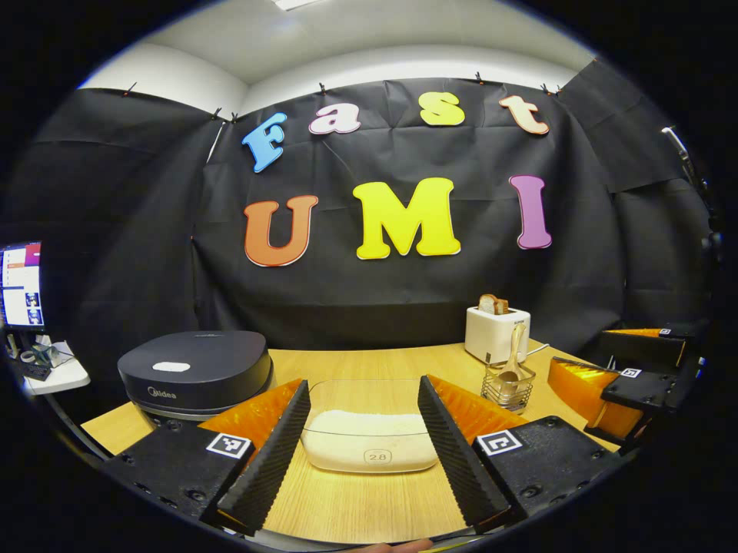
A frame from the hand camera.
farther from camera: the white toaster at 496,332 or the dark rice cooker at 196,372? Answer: The white toaster.
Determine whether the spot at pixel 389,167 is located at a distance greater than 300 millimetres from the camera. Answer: Yes.
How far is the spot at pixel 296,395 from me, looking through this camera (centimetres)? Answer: 11.7 centimetres.
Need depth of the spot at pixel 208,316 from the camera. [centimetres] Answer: 83.7 centimetres.
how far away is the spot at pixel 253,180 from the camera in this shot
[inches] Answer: 34.9 inches.
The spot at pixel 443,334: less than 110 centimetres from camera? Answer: Yes.
